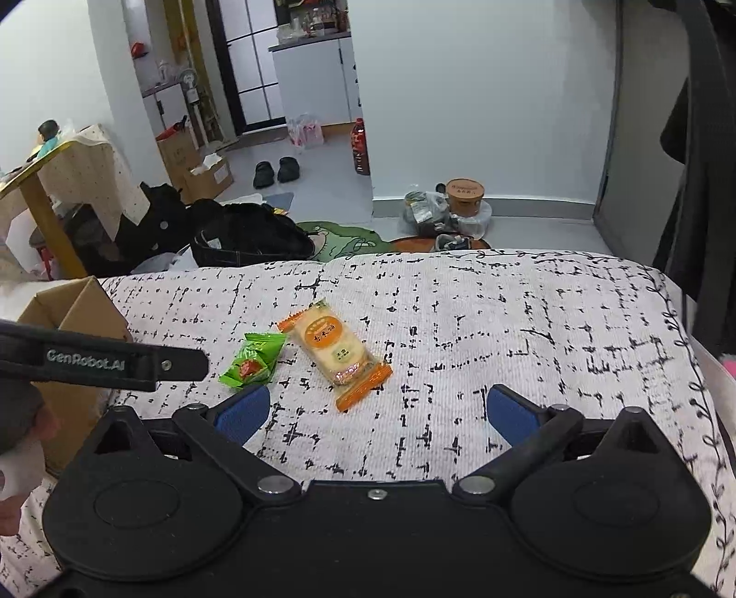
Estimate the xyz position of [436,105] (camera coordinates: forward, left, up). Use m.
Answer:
(1.046, -0.207, 0.688)

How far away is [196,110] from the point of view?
233.7cm

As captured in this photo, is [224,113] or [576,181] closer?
[576,181]

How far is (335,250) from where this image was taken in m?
1.200

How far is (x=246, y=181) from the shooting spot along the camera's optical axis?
1858 mm

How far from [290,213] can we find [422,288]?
1.293m

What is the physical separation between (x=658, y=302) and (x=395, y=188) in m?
1.181

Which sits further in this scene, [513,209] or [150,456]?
[513,209]

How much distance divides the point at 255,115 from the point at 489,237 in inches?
102.86

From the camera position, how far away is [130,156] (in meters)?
1.232

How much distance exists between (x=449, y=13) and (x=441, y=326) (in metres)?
1.086

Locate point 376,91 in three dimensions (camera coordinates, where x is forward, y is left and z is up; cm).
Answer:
(104.8, 0.4, 74.3)

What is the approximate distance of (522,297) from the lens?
0.885 ft

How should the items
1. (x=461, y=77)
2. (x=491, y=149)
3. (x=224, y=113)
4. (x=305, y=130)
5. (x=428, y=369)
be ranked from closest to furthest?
(x=428, y=369), (x=461, y=77), (x=491, y=149), (x=305, y=130), (x=224, y=113)

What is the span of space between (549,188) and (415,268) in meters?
1.129

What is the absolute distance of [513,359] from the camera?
0.723ft

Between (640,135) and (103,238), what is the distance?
2198 mm

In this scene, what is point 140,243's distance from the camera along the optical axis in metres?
1.171

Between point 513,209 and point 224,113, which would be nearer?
point 513,209

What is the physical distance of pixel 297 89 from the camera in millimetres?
2048

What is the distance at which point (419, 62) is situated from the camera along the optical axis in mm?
940

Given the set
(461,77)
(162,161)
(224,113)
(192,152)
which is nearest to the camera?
(461,77)

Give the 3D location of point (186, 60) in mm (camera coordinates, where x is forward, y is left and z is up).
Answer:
(2124, 1710, 2161)
